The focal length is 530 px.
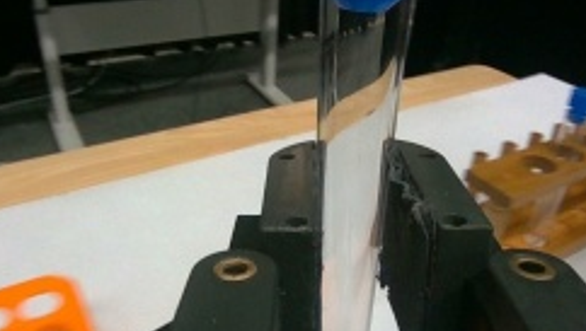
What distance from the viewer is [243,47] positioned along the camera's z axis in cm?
249.2

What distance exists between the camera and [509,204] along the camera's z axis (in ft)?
0.951

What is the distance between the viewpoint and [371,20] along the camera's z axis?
7.0 centimetres

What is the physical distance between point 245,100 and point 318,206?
6.493 feet

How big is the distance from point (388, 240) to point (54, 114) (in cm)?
183.8

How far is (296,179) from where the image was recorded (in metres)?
0.092

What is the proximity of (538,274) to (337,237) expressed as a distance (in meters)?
0.031

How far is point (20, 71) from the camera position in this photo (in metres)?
2.083

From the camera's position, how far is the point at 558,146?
33.8 cm

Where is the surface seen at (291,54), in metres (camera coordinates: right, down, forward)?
(-0.005, -0.518, 2.458)

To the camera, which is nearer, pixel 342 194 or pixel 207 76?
pixel 342 194

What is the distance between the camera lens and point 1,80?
2.052 m

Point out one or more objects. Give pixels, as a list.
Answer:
- clear glass test tube [359, 170]

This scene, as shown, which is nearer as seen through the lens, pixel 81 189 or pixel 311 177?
pixel 311 177

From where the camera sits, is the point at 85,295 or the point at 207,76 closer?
the point at 85,295

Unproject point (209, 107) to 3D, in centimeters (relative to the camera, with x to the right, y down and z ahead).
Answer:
(-31.0, -21.6, 197.1)

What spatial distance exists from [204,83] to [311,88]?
432mm

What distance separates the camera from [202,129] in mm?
551
